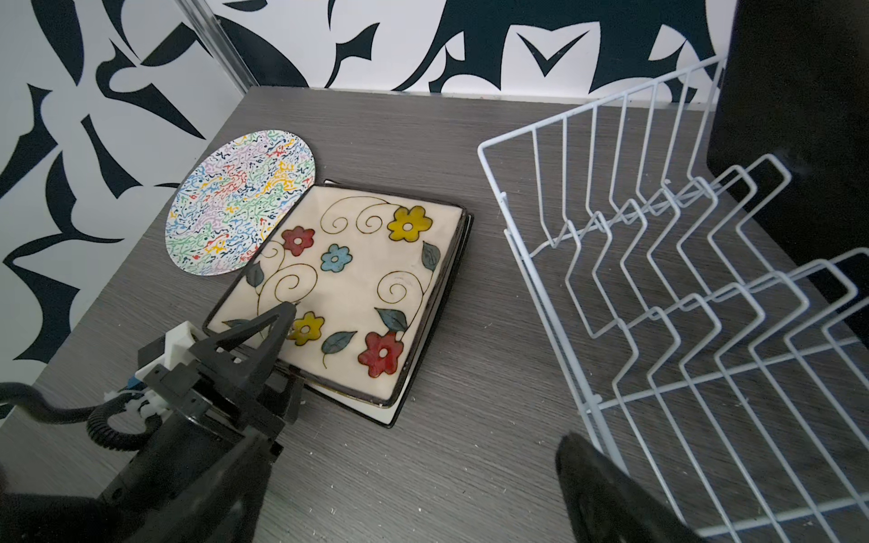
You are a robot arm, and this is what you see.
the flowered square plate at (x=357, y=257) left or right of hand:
left
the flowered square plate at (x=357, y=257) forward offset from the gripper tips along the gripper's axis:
25.0 centimetres
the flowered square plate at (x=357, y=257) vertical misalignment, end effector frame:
down by 4.9 centimetres
